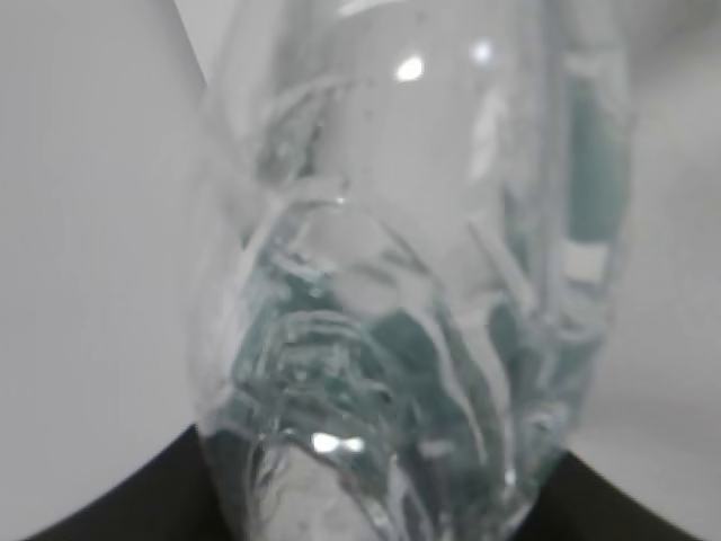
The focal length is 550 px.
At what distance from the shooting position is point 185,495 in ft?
0.241

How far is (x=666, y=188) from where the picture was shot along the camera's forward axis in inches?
8.05

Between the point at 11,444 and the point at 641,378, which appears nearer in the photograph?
the point at 641,378

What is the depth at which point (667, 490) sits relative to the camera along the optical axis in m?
0.234

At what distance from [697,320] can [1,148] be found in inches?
15.49

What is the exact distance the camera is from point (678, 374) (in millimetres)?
216

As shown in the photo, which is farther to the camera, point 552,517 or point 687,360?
point 687,360

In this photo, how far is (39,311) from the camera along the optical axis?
14.15 inches

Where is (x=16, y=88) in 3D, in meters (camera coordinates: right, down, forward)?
(-0.222, -0.106, 0.356)

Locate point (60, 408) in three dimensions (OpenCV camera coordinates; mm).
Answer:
(-196, 99, 360)

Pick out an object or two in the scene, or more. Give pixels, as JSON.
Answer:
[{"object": "clear ribbed bottle", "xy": [406, 327]}]

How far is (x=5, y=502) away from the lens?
33.6 centimetres

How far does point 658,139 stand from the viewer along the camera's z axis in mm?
203

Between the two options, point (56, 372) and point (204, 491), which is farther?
point (56, 372)

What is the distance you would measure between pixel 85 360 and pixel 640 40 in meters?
0.361

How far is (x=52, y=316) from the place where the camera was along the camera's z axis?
36.2 cm

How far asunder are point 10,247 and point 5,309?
3.9cm

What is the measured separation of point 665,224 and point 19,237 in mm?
364
